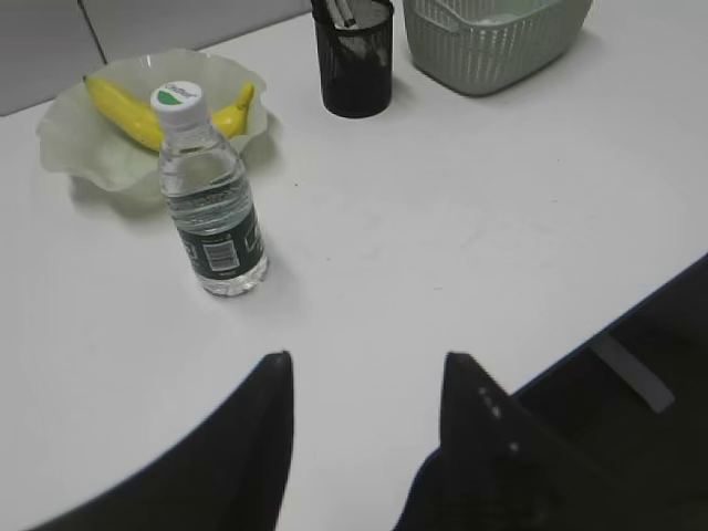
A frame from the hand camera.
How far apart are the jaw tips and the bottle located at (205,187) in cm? approximately 26.2 centimetres
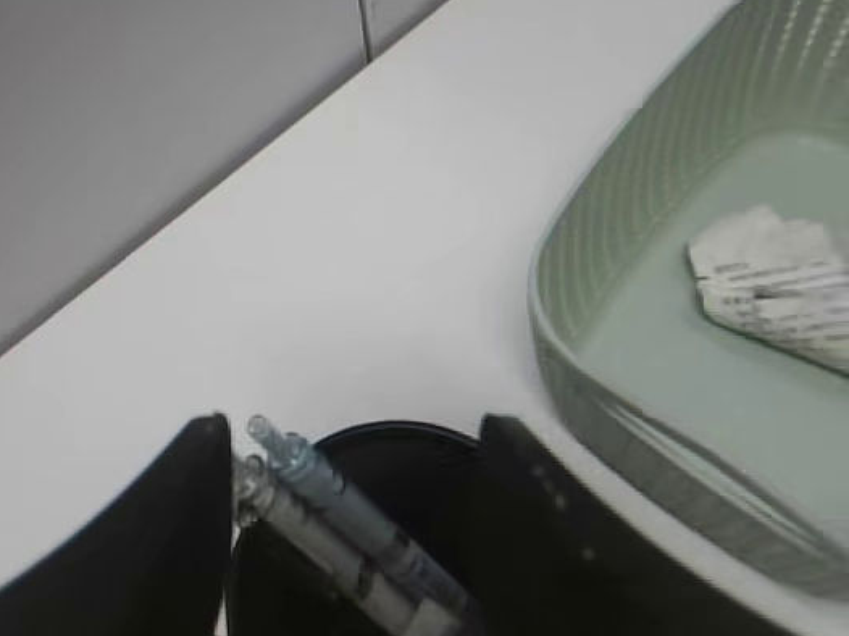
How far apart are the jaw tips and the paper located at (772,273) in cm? approximately 24.0 centimetres
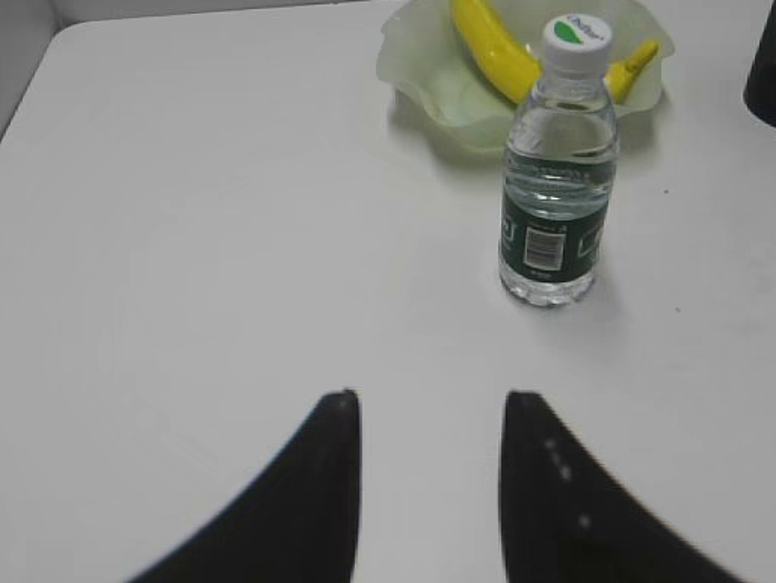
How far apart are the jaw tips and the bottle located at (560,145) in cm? approximately 26.4 centimetres
